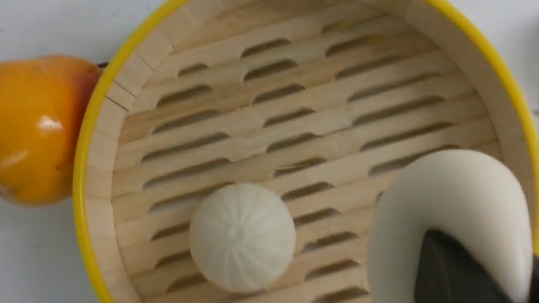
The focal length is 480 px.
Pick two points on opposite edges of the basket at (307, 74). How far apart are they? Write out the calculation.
Real span ≈ 21.4 cm
Opposite edges: (78, 144), (538, 144)
Apparent span = 538 − 78 = 460 px
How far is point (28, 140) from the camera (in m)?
0.227
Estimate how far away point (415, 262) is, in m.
0.117
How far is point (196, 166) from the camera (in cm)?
25.8
